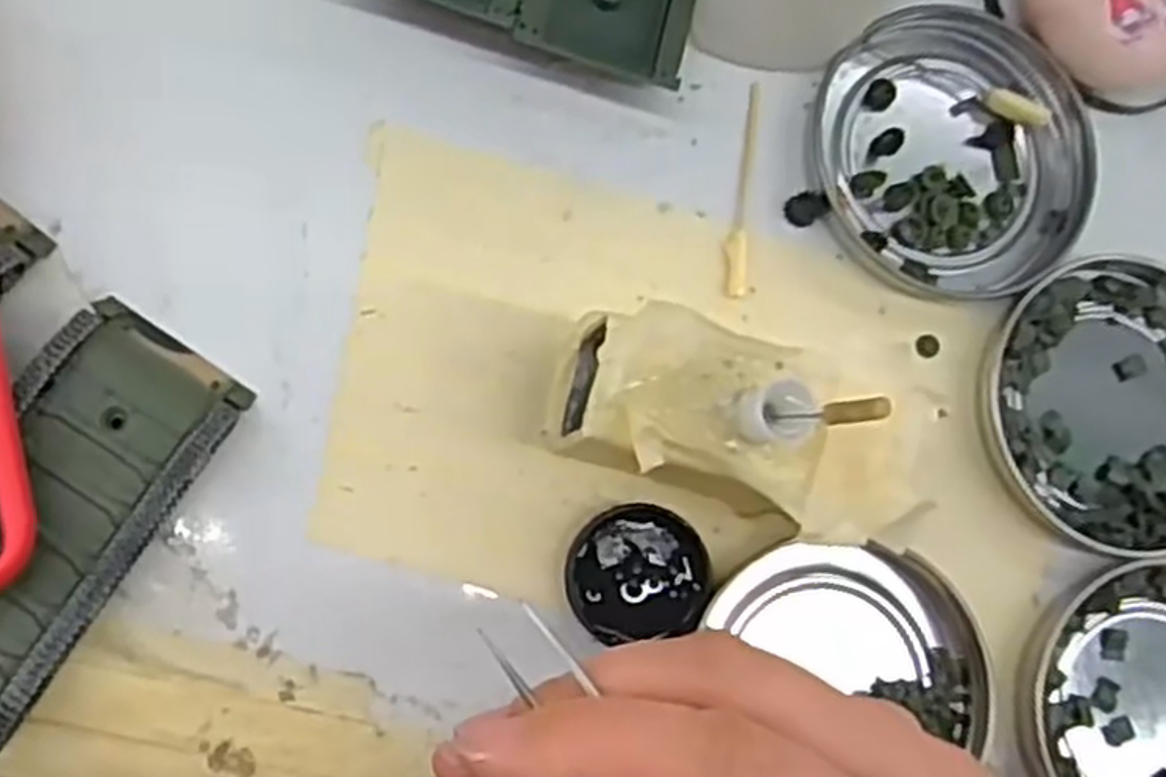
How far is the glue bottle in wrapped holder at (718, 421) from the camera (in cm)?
25.8
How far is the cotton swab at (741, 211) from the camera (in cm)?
28.5
